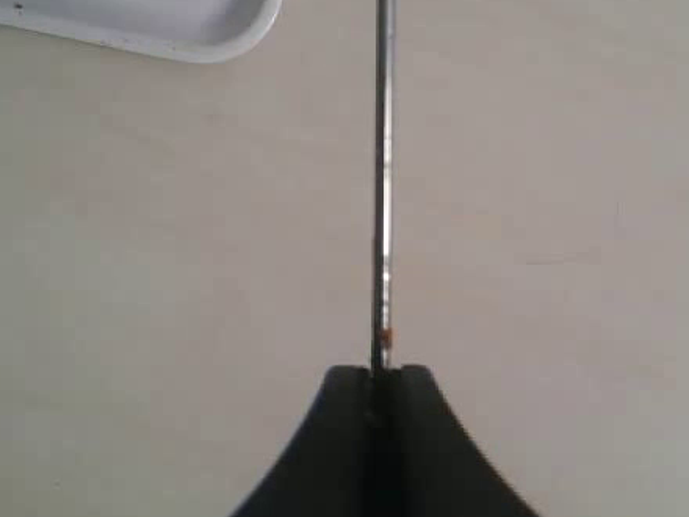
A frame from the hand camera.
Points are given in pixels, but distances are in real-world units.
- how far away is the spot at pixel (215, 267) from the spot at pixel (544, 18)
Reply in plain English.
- It's about 6.5 inches.
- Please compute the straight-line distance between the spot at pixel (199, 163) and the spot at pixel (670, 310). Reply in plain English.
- Approximately 7.8 inches.
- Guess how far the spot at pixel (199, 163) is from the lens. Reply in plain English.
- About 12.1 inches from the camera.
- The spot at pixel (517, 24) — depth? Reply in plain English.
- The camera is 11.7 inches from the spot at pixel (517, 24).
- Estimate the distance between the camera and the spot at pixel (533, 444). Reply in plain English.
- Looks like 12.6 inches.
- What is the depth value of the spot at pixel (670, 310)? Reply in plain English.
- Roughly 12.3 inches from the viewpoint.
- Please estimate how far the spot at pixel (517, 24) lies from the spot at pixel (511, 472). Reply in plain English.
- Around 7.1 inches.
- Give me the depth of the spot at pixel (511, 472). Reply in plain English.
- Depth: 12.6 inches.
